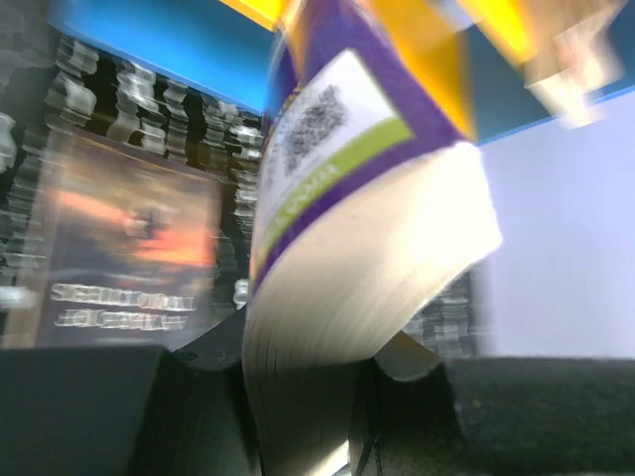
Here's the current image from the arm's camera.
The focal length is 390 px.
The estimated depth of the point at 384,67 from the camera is 7.0 cm.
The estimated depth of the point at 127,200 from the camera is 35.7 cm.
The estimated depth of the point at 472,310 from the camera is 78.5 cm.
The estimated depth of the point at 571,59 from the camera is 36.1 cm.
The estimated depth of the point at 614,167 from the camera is 68.6 cm.
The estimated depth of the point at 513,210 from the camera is 80.8 cm.
